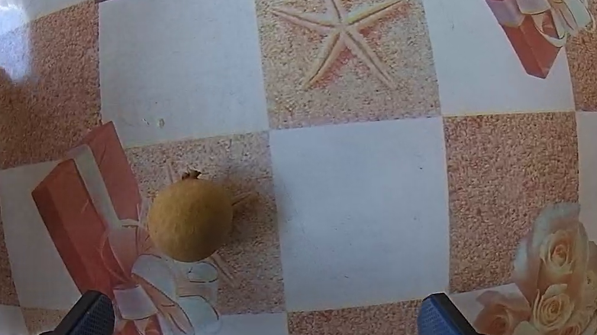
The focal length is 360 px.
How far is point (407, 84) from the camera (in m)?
0.135
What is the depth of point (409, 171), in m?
0.139
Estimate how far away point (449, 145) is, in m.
0.136
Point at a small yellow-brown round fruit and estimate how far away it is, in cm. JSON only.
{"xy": [192, 213], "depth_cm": 12.5}
